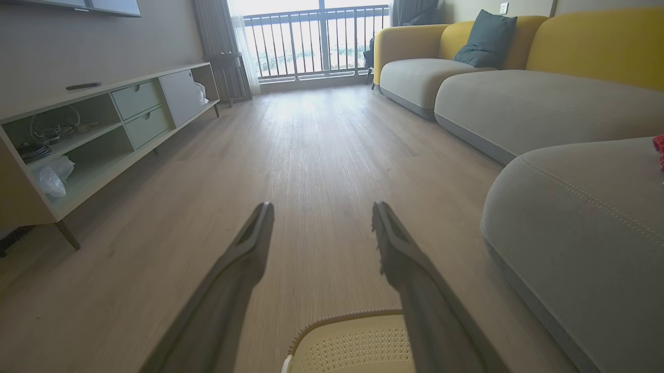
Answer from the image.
[INFO] nearest to cam (pixel (87, 242)|pixel (381, 23)): pixel (87, 242)
[INFO] nearest to cam (pixel (522, 61)|pixel (211, 194)): pixel (211, 194)
[INFO] nearest to cam (pixel (417, 17)|pixel (497, 92)): pixel (497, 92)
[INFO] camera range to pixel (432, 192): 3.5 ft
